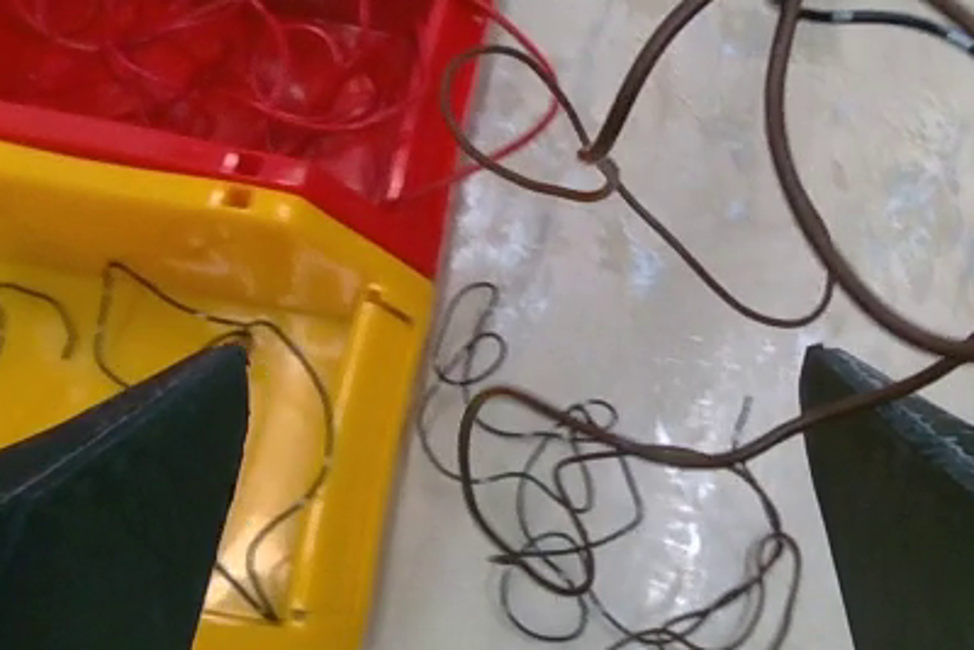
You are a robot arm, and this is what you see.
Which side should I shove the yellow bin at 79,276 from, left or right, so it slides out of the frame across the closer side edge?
Right.
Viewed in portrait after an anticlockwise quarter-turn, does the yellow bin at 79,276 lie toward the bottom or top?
Bottom.
